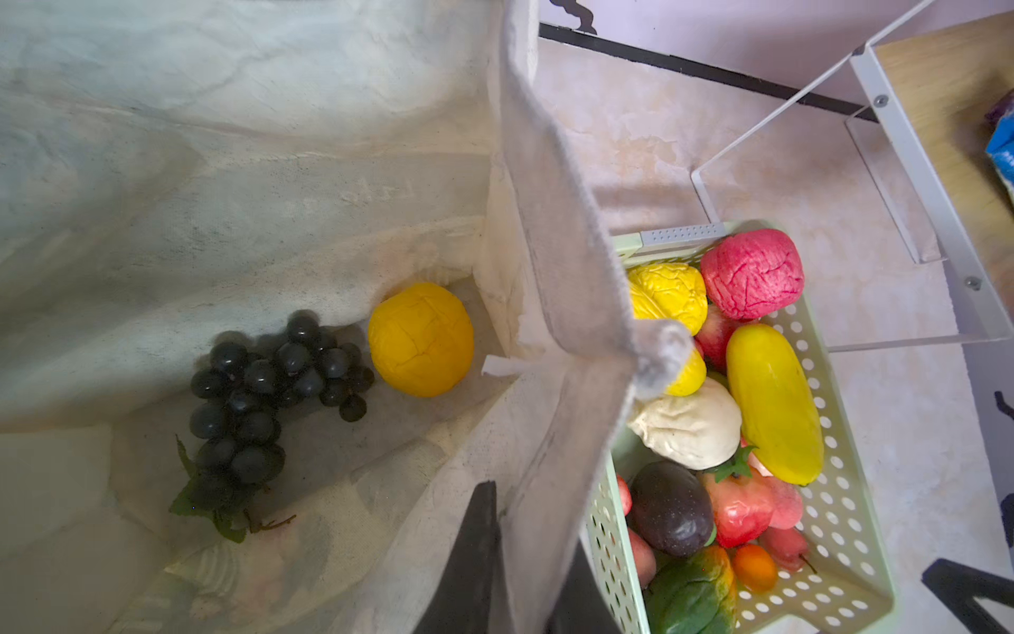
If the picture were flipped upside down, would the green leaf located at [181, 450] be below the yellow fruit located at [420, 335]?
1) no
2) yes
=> 1
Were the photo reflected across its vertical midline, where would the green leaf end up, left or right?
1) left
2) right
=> 2
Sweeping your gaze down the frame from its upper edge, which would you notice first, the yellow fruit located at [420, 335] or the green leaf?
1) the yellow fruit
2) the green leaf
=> 1
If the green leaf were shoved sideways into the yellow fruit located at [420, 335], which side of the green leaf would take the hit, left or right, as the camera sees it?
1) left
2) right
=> 2
